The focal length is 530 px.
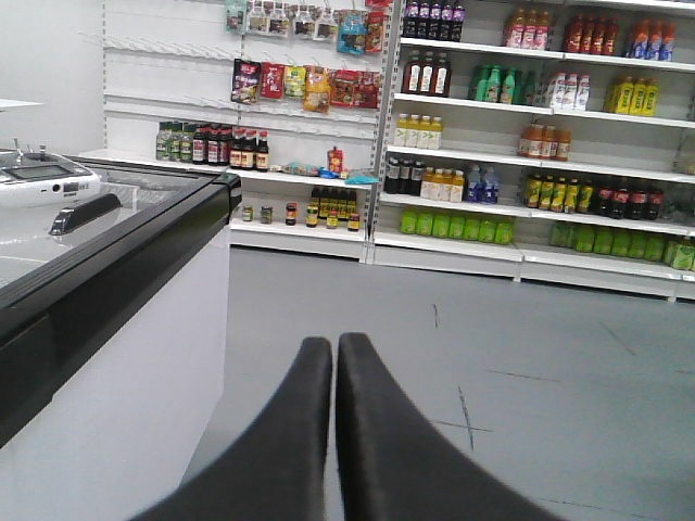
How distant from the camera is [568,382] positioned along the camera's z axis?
206.8 centimetres

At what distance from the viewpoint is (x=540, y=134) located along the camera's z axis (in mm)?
3143

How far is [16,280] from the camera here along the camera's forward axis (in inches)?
17.99

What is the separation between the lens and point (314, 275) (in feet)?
9.577

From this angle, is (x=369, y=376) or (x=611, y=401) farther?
(x=611, y=401)

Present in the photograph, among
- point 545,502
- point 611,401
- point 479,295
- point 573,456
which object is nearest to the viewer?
point 545,502

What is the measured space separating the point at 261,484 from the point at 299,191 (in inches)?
135.67

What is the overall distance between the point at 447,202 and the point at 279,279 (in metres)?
1.098

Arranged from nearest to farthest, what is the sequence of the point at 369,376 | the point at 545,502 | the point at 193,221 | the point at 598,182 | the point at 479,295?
the point at 369,376, the point at 193,221, the point at 545,502, the point at 479,295, the point at 598,182

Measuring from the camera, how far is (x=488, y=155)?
123.78 inches

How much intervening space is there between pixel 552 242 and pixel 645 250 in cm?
52.5

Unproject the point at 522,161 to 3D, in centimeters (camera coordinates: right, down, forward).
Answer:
(107.6, -44.3, 310.5)

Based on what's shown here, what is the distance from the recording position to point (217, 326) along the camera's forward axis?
1.088 m

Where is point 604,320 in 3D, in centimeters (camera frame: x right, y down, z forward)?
(134.6, 41.6, 271.8)

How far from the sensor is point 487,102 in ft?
9.830

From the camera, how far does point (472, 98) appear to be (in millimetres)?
3146

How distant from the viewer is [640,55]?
2.936m

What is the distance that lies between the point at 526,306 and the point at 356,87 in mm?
1621

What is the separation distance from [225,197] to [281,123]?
249.7 centimetres

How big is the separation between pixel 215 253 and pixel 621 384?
1.793 m

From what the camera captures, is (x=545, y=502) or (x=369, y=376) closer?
(x=369, y=376)

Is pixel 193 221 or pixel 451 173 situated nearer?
pixel 193 221

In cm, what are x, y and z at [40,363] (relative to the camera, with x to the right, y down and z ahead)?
(-22.8, 9.7, 41.9)
